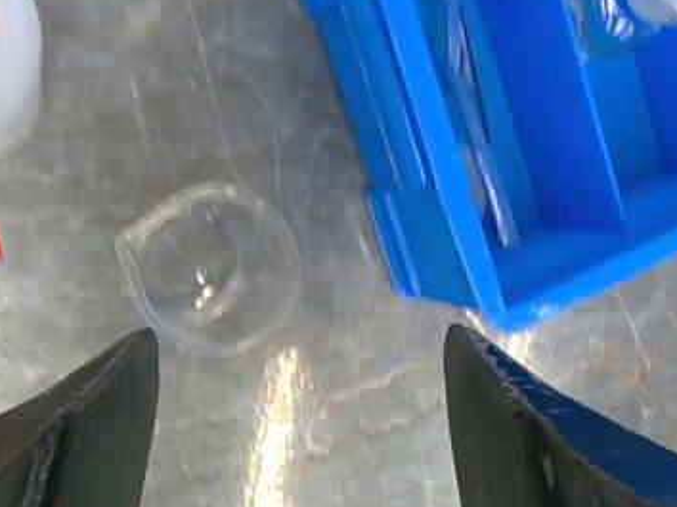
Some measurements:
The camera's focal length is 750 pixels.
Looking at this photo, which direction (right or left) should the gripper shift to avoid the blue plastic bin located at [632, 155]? left
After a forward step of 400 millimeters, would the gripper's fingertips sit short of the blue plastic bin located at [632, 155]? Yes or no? no
